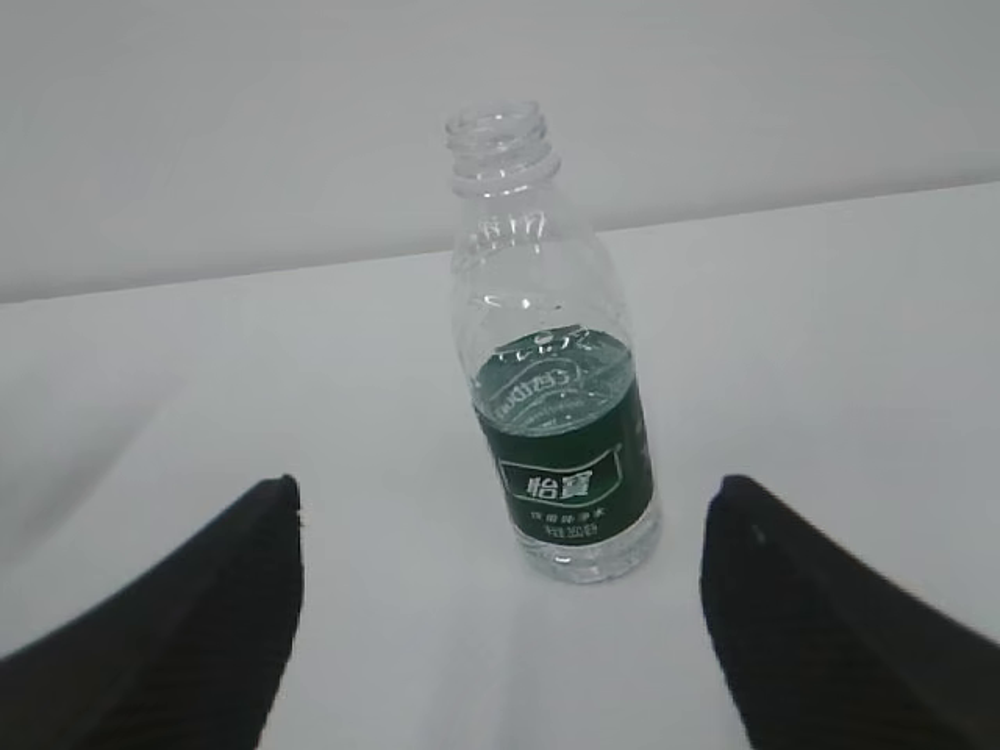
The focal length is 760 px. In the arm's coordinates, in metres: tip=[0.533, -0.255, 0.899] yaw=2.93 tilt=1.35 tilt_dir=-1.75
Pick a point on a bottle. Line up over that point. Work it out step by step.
Bottle: at (555, 407)
Going straight down, the gripper lands: below the image
Offset right in the image ≈ 0.010 m
Offset up in the image ≈ 0.102 m
Image right, in the arm's axes = (cos(yaw), sin(yaw)) = (cos(2.93), sin(2.93)) = (-0.978, 0.210)
Image up, in the arm's axes = (-sin(yaw), cos(yaw)) = (-0.210, -0.978)
Move = offset right * image right + offset up * image up = 0.010 * (-0.978, 0.210) + 0.102 * (-0.210, -0.978) = (-0.031, -0.098) m
Target = tip + move = (0.533, -0.255) + (-0.031, -0.098) = (0.502, -0.353) m
Length of the move = sqrt((-0.031)^2 + (-0.098)^2) = 0.103 m
Lined up before the move (within 0.02 m)? 0.103 >= 0.02, so no
